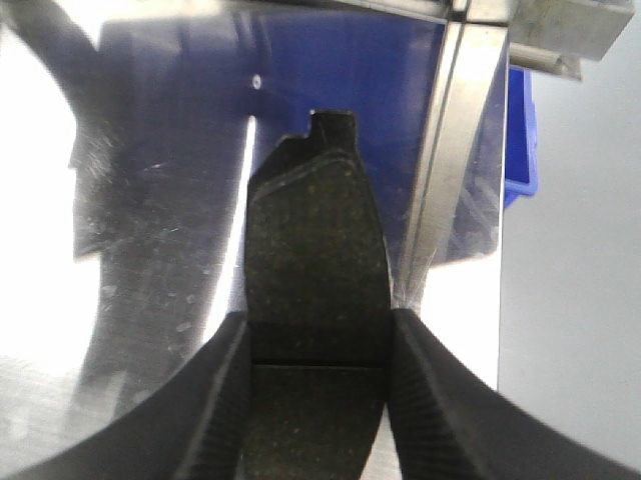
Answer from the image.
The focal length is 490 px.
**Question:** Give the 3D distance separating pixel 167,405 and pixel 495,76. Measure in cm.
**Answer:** Approximately 48.5 cm.

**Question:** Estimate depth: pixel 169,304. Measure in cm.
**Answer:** Approximately 35.9 cm.

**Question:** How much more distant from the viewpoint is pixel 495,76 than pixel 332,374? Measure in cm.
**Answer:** Approximately 36.6 cm.

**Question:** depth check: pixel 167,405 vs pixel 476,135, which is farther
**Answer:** Pixel 476,135.

